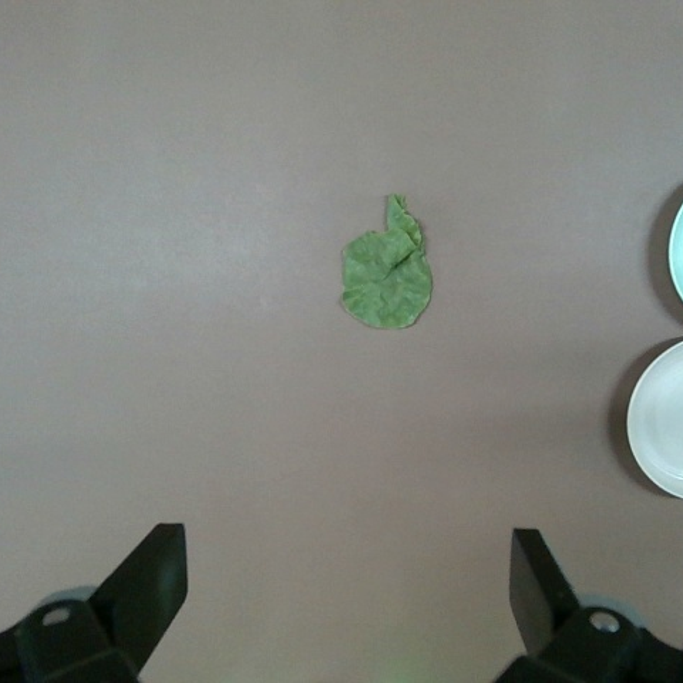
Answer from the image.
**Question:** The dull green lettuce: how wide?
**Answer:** Approximately 3.7 inches.

